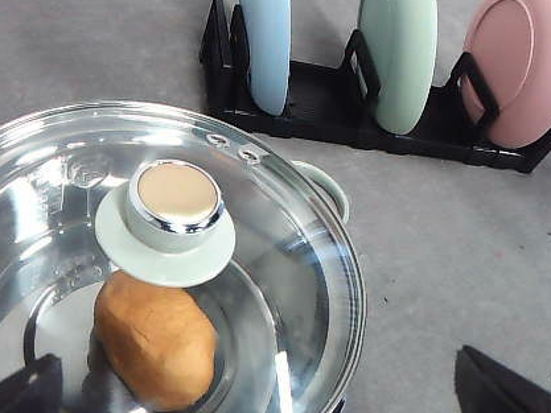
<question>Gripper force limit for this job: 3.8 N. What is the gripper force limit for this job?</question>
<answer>The gripper force limit is 3.8 N.</answer>
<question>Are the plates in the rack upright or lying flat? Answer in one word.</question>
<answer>Upright</answer>
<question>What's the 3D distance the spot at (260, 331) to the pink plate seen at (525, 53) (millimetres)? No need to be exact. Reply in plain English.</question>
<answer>The distance is about 416 millimeters.</answer>
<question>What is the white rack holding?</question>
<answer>The rack is black; it holds plates.</answer>
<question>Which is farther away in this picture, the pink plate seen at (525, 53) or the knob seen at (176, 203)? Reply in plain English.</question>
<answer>The pink plate, I'd say.</answer>
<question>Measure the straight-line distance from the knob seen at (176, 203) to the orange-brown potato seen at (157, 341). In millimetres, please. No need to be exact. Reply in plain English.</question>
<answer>approx 99 millimeters</answer>
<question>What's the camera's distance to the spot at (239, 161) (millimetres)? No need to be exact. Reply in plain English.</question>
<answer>About 390 millimeters.</answer>
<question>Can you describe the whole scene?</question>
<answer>A pot with a clear glass lid sits on a grey surface, and a brown, potato-like item is visible through the lid. Behind it, a black rack holds a blue, a green and a pink plate. Dark gripper fingers show at the bottom edge of the photo.</answer>
